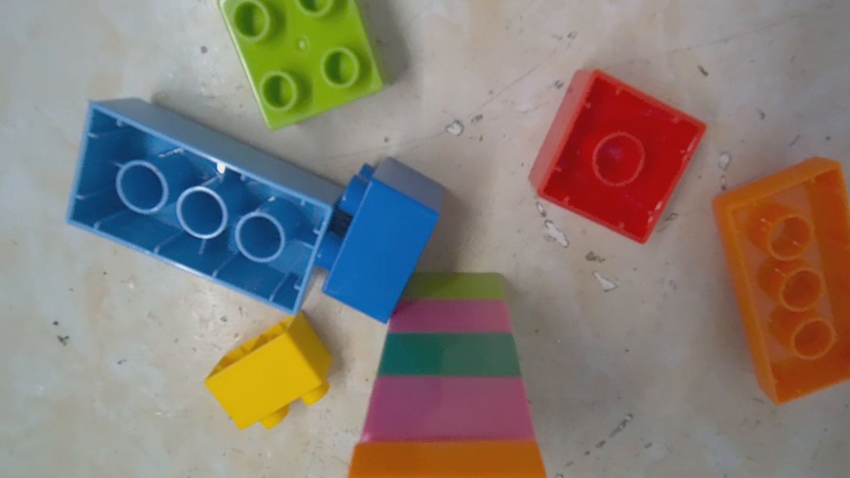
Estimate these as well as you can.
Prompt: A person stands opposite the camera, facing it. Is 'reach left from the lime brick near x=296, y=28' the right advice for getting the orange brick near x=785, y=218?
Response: yes

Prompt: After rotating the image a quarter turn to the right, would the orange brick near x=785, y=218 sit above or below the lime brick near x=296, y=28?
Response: below

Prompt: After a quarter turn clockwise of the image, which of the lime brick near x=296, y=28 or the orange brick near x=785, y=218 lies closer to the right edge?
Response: the lime brick

